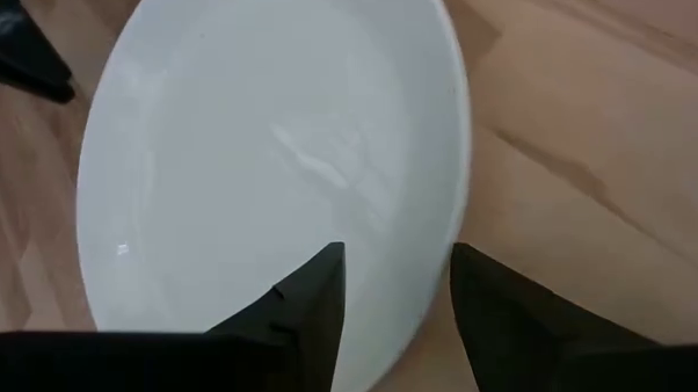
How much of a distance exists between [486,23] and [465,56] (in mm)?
15

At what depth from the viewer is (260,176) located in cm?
18.3

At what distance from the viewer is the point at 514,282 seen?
0.076 metres

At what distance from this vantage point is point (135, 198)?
0.722ft

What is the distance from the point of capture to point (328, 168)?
0.534ft

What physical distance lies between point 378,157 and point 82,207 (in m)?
0.180

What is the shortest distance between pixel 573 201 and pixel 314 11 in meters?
0.135

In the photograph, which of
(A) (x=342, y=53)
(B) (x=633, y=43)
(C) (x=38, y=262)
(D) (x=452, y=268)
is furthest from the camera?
(C) (x=38, y=262)

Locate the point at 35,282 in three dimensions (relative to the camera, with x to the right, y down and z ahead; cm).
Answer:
(-26.5, 7.3, 31.5)

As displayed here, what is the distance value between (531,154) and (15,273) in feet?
1.390

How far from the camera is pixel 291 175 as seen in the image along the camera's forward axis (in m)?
0.174

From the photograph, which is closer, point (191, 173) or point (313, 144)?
point (313, 144)

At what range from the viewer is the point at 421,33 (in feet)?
0.448

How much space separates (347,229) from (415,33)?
0.080 m

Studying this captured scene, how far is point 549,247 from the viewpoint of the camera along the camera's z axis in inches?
5.08

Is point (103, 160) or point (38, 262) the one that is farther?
point (38, 262)

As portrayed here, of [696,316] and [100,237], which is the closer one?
[696,316]

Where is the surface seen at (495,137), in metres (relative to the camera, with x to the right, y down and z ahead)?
(0.056, -0.022, 0.142)

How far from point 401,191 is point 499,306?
7.6cm

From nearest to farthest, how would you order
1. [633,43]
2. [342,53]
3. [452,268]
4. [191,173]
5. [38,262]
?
[452,268] < [633,43] < [342,53] < [191,173] < [38,262]

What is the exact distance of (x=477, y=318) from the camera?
0.266 ft

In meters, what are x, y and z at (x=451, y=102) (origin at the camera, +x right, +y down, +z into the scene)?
(0.035, -0.032, 0.128)

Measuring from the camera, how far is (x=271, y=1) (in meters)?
0.187
